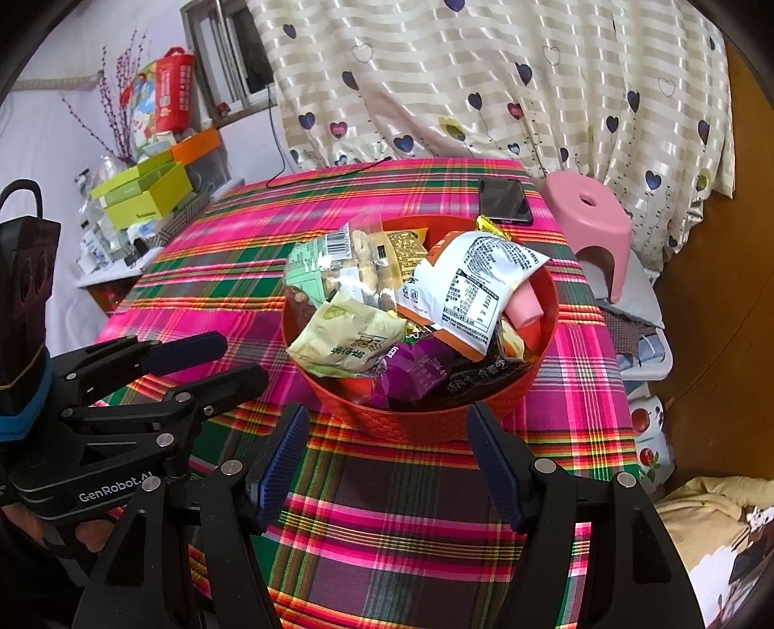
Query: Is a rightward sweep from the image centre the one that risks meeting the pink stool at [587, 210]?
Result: Yes.
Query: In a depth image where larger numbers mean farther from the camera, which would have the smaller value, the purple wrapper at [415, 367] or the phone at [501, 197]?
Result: The purple wrapper.
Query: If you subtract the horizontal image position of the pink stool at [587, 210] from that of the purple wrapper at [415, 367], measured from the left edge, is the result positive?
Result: No.
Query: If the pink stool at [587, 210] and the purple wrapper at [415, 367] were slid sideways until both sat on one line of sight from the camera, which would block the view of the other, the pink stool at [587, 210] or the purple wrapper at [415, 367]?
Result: The purple wrapper.
